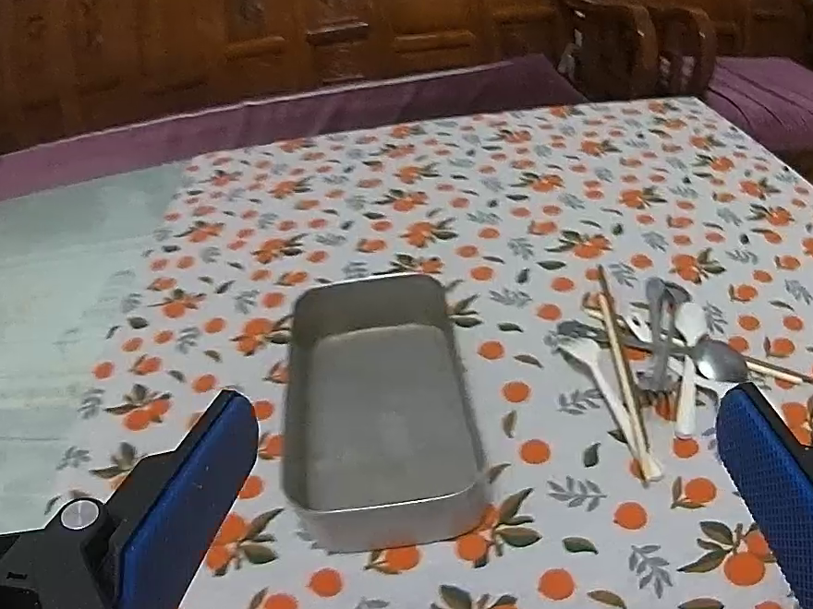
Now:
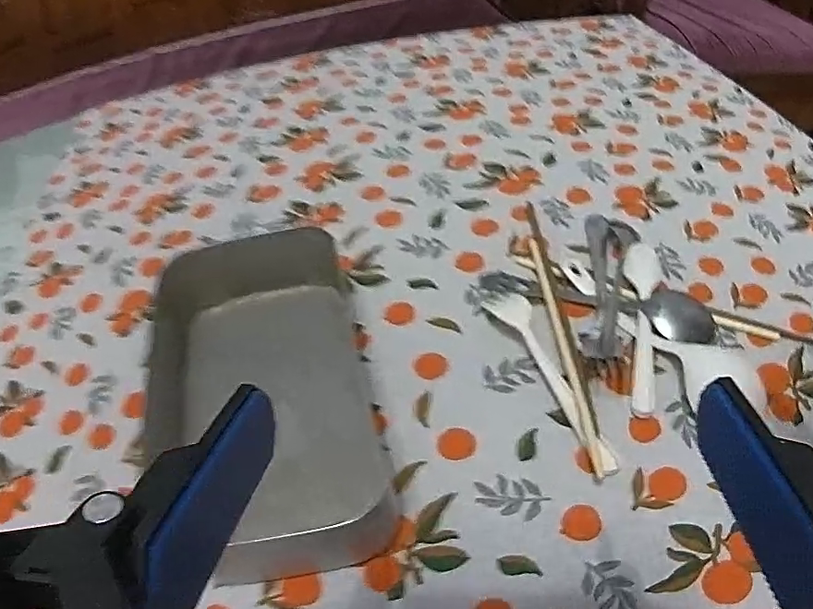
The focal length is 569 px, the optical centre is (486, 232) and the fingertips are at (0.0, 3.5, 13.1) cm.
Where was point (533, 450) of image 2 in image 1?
[595, 459]
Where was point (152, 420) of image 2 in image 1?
[288, 424]
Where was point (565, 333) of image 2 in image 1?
[626, 371]
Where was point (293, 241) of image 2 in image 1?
[406, 286]
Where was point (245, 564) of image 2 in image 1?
[355, 536]
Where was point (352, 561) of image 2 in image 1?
[446, 536]
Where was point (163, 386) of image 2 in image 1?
[294, 397]
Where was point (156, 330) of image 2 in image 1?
[290, 352]
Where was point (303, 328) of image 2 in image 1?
[410, 358]
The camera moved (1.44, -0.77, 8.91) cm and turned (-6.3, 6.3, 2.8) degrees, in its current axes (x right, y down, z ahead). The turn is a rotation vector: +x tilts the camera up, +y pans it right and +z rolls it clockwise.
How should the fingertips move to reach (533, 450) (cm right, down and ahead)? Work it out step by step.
Same point in image 1: (595, 459)
Lens distortion: too large to triangulate
Depth by eye ≈ 29.6 cm
Right of the camera ≈ 2.6 cm
Down from the camera ≈ 11.9 cm
From the fingertips = (right, down, depth) - fingertips = (2.6, 11.9, 29.6) - (0.0, 3.5, 13.1) = (2.6, 8.4, 16.5) cm
Between the fingers? no
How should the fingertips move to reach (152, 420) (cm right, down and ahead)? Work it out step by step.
Same point in image 1: (288, 424)
Lens distortion: too large to triangulate
Depth by eye ≈ 25.3 cm
Right of the camera ≈ -17.7 cm
Down from the camera ≈ 10.0 cm
From the fingertips = (right, down, depth) - fingertips = (-17.7, 10.0, 25.3) - (0.0, 3.5, 13.1) = (-17.7, 6.5, 12.2) cm
Between the fingers? no
